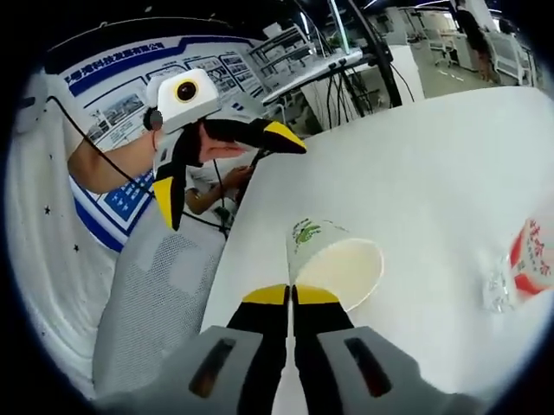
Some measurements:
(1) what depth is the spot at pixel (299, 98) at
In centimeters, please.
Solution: 190.9 cm
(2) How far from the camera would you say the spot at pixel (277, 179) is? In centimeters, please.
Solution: 38.3 cm
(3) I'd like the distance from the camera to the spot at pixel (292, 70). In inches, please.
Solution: 141.5 in
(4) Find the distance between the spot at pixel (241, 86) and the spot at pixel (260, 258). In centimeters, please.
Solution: 339.3 cm
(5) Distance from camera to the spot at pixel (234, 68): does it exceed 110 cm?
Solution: yes
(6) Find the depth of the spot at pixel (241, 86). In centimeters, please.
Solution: 274.7 cm
